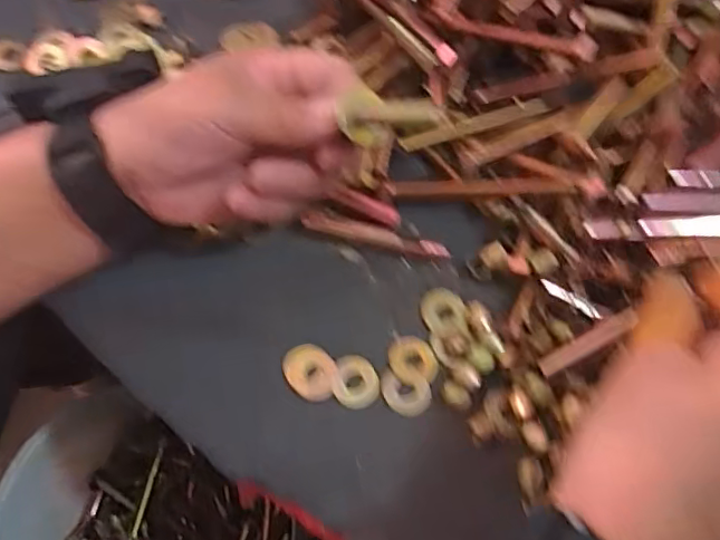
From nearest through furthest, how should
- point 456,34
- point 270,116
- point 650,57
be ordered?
point 270,116 < point 650,57 < point 456,34

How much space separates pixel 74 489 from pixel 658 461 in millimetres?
609

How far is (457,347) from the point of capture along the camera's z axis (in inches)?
13.18

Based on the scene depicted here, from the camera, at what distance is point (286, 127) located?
0.918ft

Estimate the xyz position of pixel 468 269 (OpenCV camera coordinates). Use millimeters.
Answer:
(61, 0, 352)

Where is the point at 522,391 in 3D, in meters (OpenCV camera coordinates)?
(0.086, 0.064, 0.328)

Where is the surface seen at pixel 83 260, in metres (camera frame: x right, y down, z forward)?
(-0.133, -0.004, 0.305)

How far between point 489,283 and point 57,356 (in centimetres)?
40.0

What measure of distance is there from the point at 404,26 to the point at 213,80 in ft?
0.42

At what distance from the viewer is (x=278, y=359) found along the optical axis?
340 mm

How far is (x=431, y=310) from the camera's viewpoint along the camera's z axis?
346mm

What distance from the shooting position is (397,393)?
1.076 ft

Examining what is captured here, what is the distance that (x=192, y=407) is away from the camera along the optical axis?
0.33m

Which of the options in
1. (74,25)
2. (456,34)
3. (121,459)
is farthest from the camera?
(121,459)

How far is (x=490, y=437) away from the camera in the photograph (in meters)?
0.32

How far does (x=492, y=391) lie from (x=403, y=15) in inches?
8.37

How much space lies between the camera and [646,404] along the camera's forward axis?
0.741 feet

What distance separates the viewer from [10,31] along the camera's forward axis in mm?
404

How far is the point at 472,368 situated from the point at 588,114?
149 millimetres

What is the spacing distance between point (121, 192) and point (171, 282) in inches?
2.87

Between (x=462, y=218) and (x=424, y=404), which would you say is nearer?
(x=424, y=404)

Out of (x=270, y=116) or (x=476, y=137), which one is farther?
(x=476, y=137)

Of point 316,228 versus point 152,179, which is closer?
point 152,179
